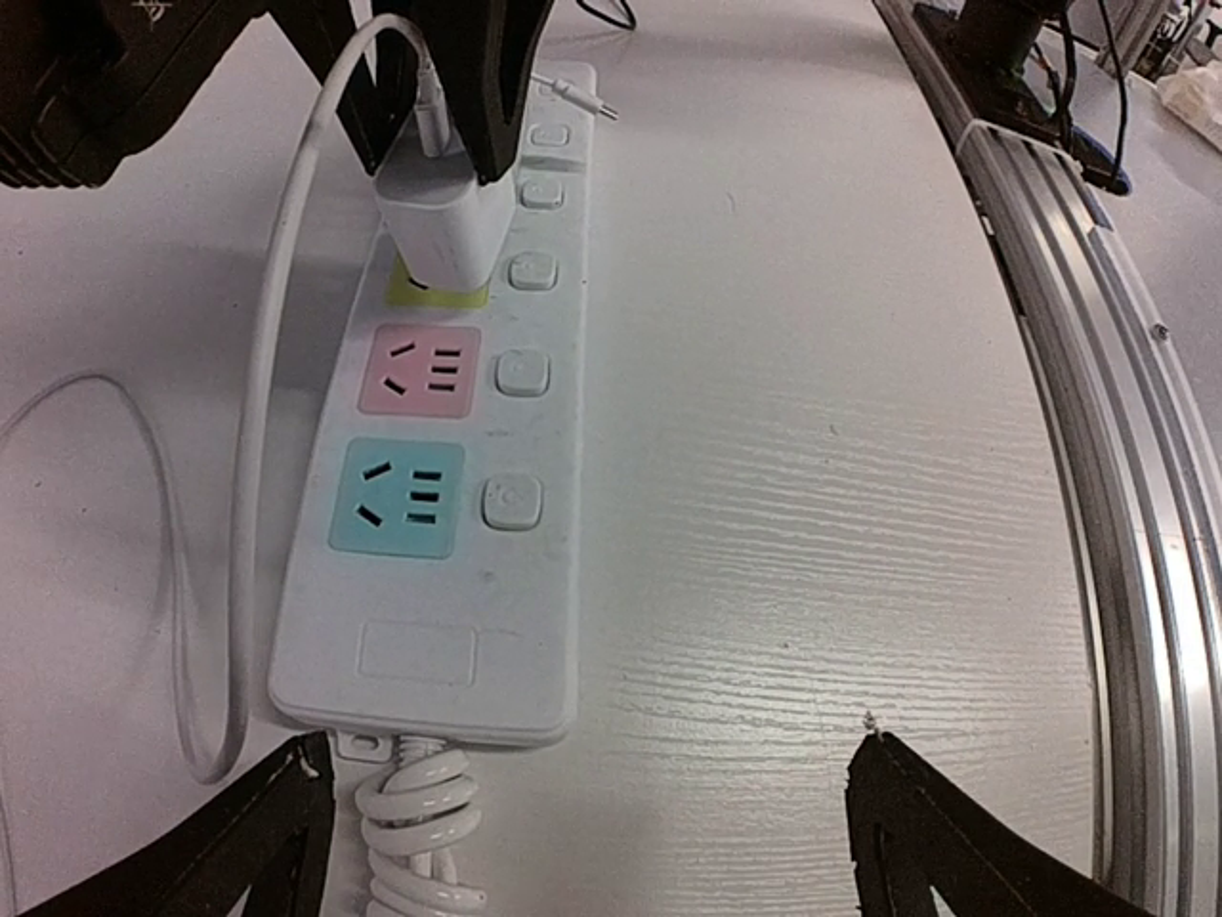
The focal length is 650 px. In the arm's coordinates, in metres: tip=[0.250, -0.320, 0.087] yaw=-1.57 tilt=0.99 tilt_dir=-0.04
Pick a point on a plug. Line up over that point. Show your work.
Plug: at (443, 228)
Spot straight below the gripper: (573, 792)
Gap right in the image: about -0.039 m
Gap up in the image: about 0.127 m
Image right, in the arm's axes = (cos(yaw), sin(yaw)) = (cos(-1.57), sin(-1.57)) = (0.001, -1.000)
Image up, in the arm's axes = (-sin(yaw), cos(yaw)) = (1.000, 0.001)
Move = gap right * image right + gap up * image up = -0.039 * (0.001, -1.000) + 0.127 * (1.000, 0.001) = (0.127, 0.039) m
New position = tip + move = (0.250, -0.320) + (0.127, 0.039) = (0.377, -0.281) m
Distance to move = sqrt(0.127^2 + 0.039^2) = 0.133 m
Lined up already (within 0.02 m)? 0.133 >= 0.02, so no
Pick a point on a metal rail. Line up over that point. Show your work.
Metal rail: at (1089, 383)
Spot straight below the gripper: (573, 792)
Gap right in the image: about 0.236 m
Gap up in the image: about 0.149 m
Image right, in the arm's axes = (cos(yaw), sin(yaw)) = (cos(-1.57), sin(-1.57)) = (0.001, -1.000)
Image up, in the arm's axes = (-sin(yaw), cos(yaw)) = (1.000, 0.001)
Move = gap right * image right + gap up * image up = 0.236 * (0.001, -1.000) + 0.149 * (1.000, 0.001) = (0.149, -0.236) m
New position = tip + move = (0.250, -0.320) + (0.149, -0.236) = (0.399, -0.556) m
Distance to move = sqrt(0.149^2 + (-0.236)^2) = 0.279 m
Lined up already (within 0.02 m)? 0.279 >= 0.02, so no
